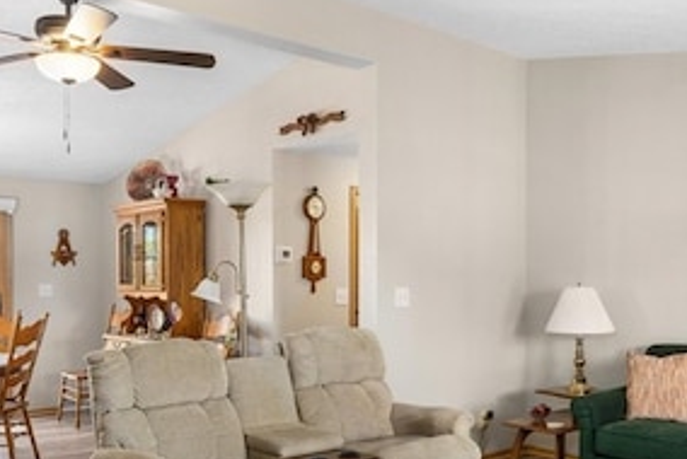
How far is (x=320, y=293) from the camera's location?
236 inches

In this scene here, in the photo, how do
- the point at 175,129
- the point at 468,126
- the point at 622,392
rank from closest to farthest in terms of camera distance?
the point at 622,392, the point at 468,126, the point at 175,129

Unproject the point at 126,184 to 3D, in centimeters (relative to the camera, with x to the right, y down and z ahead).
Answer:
(-199, -39, 715)

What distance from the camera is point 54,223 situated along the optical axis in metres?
7.62

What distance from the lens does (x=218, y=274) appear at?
247 inches

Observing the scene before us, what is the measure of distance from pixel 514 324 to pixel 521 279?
0.34 m

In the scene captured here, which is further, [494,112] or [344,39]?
[494,112]

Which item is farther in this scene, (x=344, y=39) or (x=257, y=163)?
(x=257, y=163)

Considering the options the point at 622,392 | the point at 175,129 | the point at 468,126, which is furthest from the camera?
the point at 175,129

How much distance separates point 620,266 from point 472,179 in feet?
3.75

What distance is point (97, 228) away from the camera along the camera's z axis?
311 inches

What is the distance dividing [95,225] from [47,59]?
460 cm

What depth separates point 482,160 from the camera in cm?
521

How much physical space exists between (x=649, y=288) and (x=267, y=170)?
2860 millimetres

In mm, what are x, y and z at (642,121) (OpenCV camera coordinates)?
(1959, -694, 4926)

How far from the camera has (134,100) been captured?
19.6ft

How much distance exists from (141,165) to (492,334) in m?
3.63

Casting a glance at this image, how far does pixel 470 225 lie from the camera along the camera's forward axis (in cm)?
510

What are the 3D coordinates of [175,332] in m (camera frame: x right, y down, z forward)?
(-1.39, 0.87, 6.30)

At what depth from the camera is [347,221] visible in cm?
612

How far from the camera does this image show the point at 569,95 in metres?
5.25

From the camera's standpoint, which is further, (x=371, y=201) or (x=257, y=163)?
(x=257, y=163)

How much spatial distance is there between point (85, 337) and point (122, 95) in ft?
9.81
